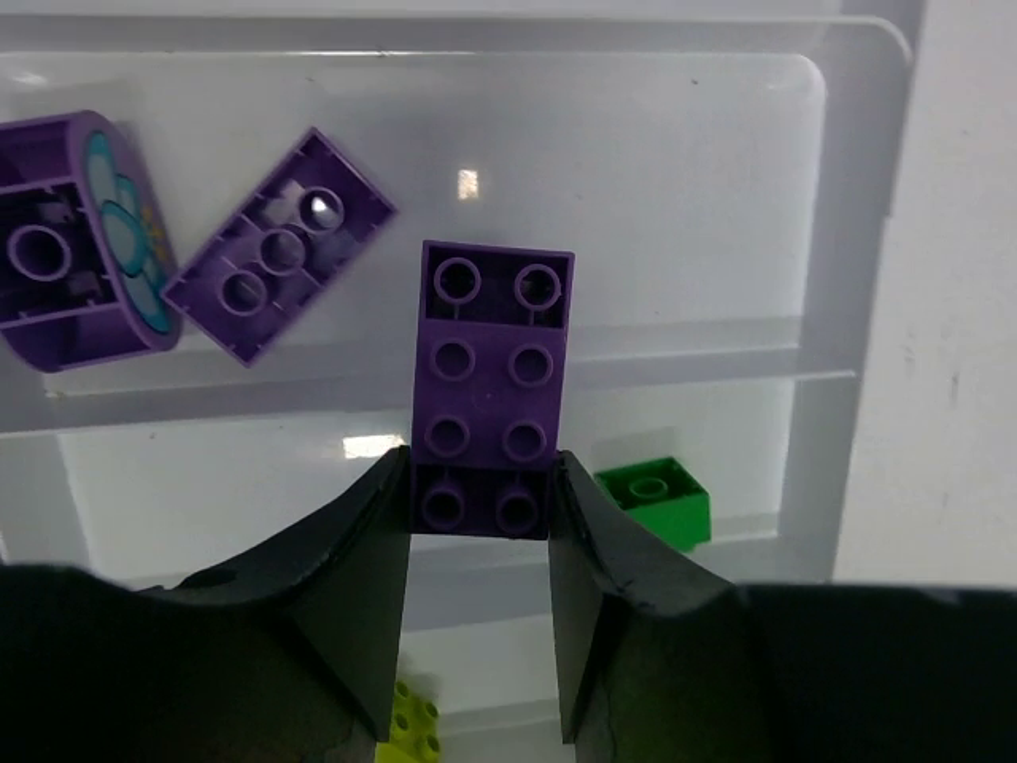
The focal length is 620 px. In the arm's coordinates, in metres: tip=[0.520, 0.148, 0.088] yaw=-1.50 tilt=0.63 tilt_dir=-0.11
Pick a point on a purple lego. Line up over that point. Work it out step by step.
Purple lego: pixel (315, 213)
Where the gripper would land: (481, 459)
Offset right in the picture ~ -0.043 m
Offset up in the picture ~ 0.056 m
Picture right, in the arm's axes = (cos(yaw), sin(yaw)) = (cos(-1.50), sin(-1.50)) = (0.071, -0.997)
Picture up, in the arm's axes = (-sin(yaw), cos(yaw)) = (0.997, 0.071)
Move = offset right * picture right + offset up * picture up = -0.043 * (0.071, -0.997) + 0.056 * (0.997, 0.071) = (0.053, 0.047) m
Target = tip + move = (0.520, 0.148) + (0.053, 0.047) = (0.573, 0.195) m
Distance to move = sqrt(0.053**2 + 0.047**2) = 0.071 m
Lined up already (within 0.02 m)? 0.071 >= 0.02, so no
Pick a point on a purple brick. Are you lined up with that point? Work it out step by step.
Purple brick: pixel (86, 258)
Where the gripper would land: (481, 459)
Offset right in the picture ~ -0.096 m
Offset up in the picture ~ 0.046 m
Picture right, in the arm's axes = (cos(yaw), sin(yaw)) = (cos(-1.50), sin(-1.50)) = (0.071, -0.997)
Picture up, in the arm's axes = (-sin(yaw), cos(yaw)) = (0.997, 0.071)
Move = offset right * picture right + offset up * picture up = -0.096 * (0.071, -0.997) + 0.046 * (0.997, 0.071) = (0.039, 0.099) m
Target = tip + move = (0.520, 0.148) + (0.039, 0.099) = (0.559, 0.247) m
Distance to move = sqrt(0.039**2 + 0.099**2) = 0.106 m
Lined up (within 0.02 m)? 0.106 >= 0.02, so no
